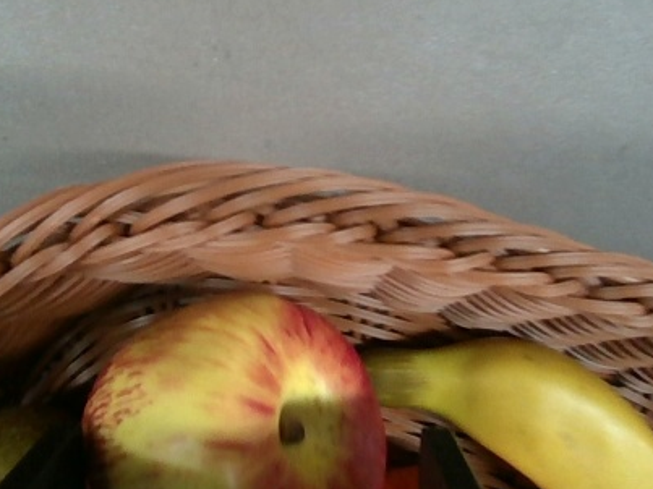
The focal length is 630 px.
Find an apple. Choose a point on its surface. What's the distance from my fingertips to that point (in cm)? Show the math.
Where the fingertips would meet: at (254, 469), depth ≈ 16.4 cm
Apple: at (208, 452), depth ≈ 12.8 cm
Forward = object depth − fingertip depth = 12.8 − 16.4 = -3.6 cm
Right of the fingertips ≈ -0.7 cm
Down from the fingertips ≈ -1.7 cm
Straight-line distance = √(forward² + right² + down²) = √((-3.6)² + (-0.7)² + (-1.7)²) = 4.0 cm
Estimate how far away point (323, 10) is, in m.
0.185
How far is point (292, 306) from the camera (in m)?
0.153
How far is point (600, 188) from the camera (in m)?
0.203
